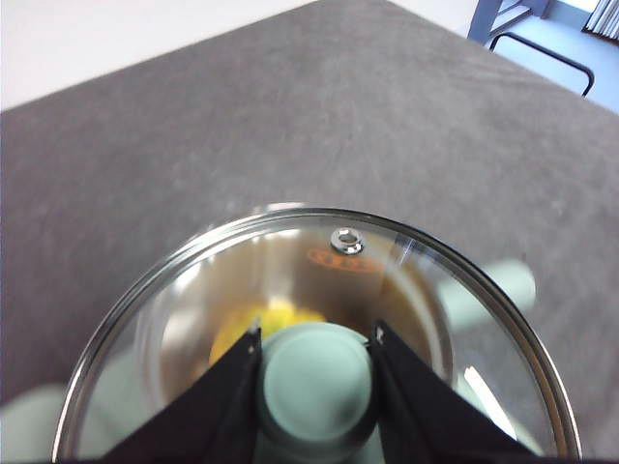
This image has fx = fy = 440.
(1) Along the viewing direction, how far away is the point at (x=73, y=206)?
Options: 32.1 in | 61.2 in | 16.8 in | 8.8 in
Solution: 16.8 in
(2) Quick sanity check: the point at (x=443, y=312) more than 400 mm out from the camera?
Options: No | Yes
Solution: No
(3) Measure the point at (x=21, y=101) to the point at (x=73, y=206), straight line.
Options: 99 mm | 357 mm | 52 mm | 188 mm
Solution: 188 mm
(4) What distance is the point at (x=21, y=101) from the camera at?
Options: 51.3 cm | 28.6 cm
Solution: 51.3 cm
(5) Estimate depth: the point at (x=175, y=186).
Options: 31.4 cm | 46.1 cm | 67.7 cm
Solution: 46.1 cm
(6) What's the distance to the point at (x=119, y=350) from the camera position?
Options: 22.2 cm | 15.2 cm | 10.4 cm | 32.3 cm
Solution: 15.2 cm
